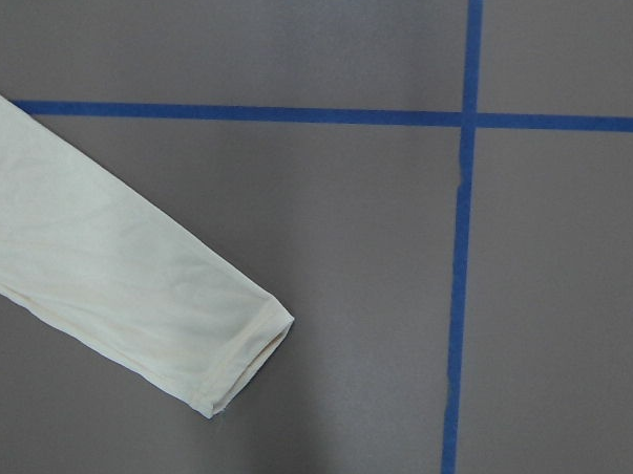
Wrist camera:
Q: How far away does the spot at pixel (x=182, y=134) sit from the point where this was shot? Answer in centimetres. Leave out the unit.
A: 34.1
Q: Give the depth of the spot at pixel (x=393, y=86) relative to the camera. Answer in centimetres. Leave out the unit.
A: 33.3
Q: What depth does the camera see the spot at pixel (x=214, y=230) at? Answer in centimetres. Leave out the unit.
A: 34.5
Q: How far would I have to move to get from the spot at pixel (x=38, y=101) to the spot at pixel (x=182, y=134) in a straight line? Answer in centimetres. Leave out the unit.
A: 10.7
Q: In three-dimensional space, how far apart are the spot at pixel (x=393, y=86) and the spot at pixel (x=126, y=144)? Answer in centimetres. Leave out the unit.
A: 19.1
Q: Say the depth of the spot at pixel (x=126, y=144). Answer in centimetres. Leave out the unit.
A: 34.3
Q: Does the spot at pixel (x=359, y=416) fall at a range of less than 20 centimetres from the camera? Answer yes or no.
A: no
